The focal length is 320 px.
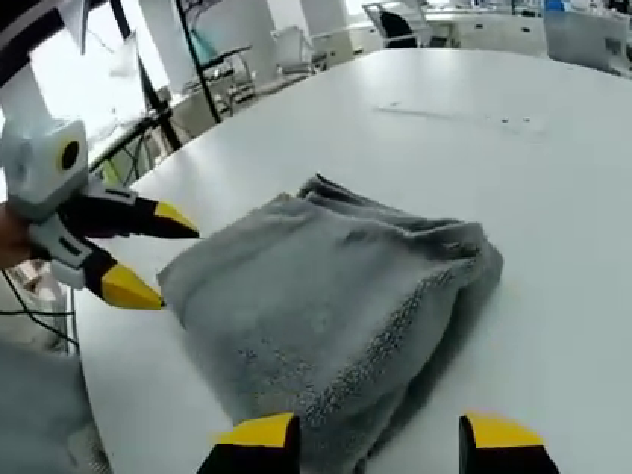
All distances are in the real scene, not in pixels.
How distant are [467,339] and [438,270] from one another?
0.063m

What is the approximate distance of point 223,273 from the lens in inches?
8.54

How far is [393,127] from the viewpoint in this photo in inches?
16.95

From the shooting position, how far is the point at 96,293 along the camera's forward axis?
0.621ft

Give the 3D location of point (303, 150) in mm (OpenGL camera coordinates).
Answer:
(-20, 125, -454)

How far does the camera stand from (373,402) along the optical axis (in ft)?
0.418

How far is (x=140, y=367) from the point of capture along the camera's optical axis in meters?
0.243

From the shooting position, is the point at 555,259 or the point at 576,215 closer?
the point at 555,259

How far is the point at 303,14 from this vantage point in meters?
3.605

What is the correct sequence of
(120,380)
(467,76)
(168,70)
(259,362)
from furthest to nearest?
(168,70) → (467,76) → (120,380) → (259,362)

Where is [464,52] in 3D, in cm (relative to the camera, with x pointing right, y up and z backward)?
(41.9, 58.8, -79.2)

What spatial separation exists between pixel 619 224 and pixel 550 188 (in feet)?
0.254

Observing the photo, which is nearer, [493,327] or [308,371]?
[308,371]

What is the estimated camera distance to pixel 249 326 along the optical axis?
0.171 m

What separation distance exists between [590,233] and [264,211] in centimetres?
27.4

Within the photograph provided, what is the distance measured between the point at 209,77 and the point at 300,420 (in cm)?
260.0

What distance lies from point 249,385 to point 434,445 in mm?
101

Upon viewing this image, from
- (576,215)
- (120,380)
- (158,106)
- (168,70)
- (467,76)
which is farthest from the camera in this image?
(168,70)

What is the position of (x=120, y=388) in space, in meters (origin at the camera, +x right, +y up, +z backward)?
(-0.188, -0.129, -0.233)

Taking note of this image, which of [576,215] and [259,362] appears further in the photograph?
[576,215]

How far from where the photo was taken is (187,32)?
152.4 centimetres

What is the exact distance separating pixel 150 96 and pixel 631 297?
1116mm

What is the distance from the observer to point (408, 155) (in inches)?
14.02
